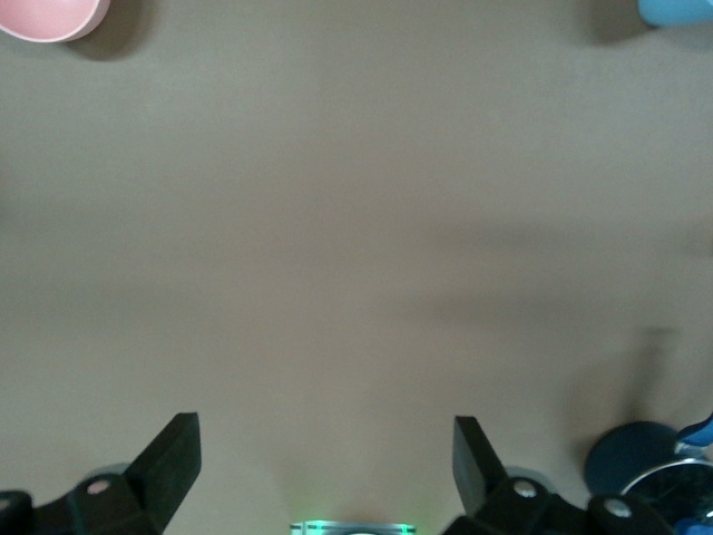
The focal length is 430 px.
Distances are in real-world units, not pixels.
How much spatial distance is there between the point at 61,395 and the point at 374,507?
0.48 metres

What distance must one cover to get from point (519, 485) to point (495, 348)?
0.50 m

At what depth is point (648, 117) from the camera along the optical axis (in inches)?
19.38

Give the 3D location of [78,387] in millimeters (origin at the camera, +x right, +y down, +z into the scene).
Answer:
(-390, 164, 594)

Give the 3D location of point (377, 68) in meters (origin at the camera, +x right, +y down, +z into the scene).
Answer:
(0.020, -0.222, 0.476)

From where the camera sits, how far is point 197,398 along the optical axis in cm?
59.8

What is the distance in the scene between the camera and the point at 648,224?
530 millimetres

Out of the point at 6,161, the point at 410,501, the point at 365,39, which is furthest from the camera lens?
the point at 410,501

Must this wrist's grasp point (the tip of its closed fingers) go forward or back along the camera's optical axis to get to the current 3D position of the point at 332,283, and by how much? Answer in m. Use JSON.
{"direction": "forward", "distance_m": 0.385}

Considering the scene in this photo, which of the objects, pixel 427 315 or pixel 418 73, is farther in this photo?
pixel 427 315

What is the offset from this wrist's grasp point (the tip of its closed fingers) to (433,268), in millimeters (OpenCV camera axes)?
(105, -61, 381)

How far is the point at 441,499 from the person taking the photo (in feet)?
2.15

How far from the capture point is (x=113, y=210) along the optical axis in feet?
1.71

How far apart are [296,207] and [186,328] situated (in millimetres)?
220

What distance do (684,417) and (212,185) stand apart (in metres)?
0.72

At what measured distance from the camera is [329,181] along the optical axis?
512 millimetres

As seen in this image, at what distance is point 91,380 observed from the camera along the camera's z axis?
0.59 metres

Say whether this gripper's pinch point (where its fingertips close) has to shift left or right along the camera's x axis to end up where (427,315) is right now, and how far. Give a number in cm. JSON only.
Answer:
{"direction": "right", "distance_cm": 9.9}

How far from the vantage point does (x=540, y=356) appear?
1.914ft

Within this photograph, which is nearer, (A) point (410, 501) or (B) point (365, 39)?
(B) point (365, 39)

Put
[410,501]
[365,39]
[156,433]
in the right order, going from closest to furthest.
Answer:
[365,39], [156,433], [410,501]

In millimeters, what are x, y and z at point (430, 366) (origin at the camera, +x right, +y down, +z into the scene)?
(97, 132, 586)

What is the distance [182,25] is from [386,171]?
27.2 centimetres

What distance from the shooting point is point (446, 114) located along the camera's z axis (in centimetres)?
49.0

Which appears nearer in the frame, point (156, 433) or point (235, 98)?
point (235, 98)

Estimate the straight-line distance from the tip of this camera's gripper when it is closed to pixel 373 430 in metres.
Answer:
0.48

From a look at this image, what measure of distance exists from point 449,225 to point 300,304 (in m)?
0.21
